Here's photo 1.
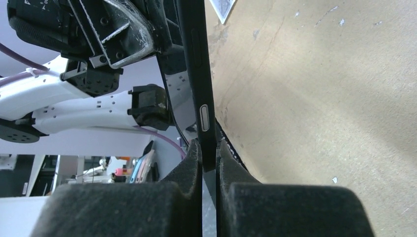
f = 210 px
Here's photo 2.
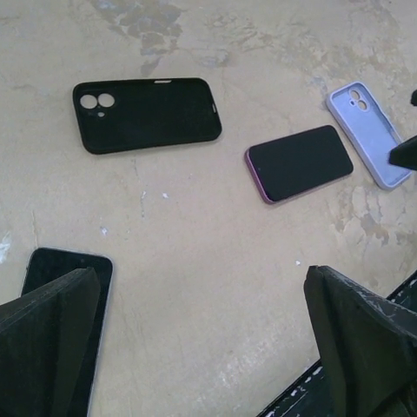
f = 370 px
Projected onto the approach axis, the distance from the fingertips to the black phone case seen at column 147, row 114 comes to 262 mm.
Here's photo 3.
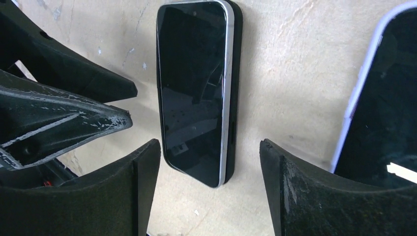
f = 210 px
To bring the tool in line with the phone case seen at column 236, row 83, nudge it right.
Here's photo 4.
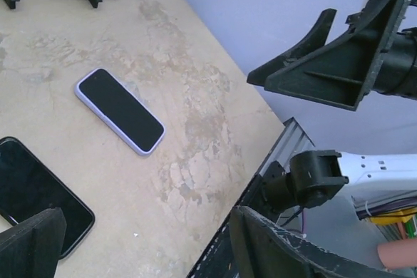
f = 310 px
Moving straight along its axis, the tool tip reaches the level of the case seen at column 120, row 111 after 297 mm.
